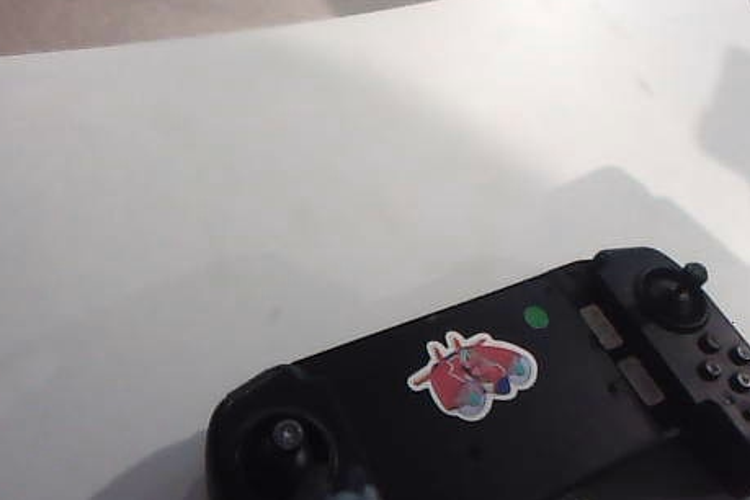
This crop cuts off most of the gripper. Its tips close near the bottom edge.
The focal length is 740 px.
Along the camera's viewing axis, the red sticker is 11 in out.
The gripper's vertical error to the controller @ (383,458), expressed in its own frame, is 4 in down.
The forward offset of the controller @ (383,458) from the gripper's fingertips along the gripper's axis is 4 in.
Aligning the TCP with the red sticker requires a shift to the right.
